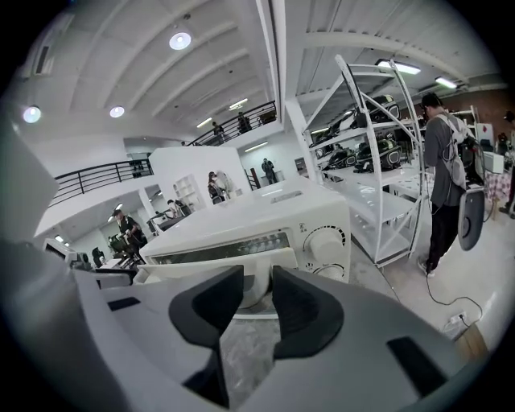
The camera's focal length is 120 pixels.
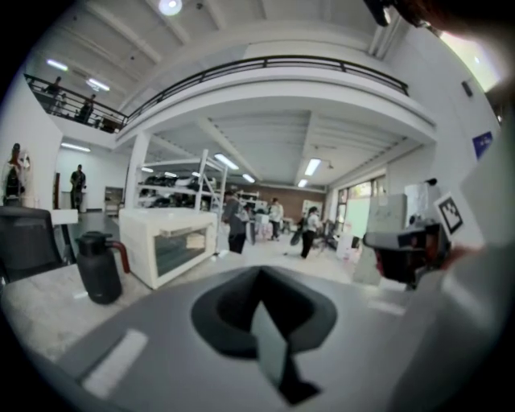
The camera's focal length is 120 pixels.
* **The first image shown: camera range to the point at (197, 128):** 18 ft
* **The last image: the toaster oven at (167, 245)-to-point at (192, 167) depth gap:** 5 ft
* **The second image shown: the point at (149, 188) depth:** 6 ft
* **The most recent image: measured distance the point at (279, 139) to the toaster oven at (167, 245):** 9 ft
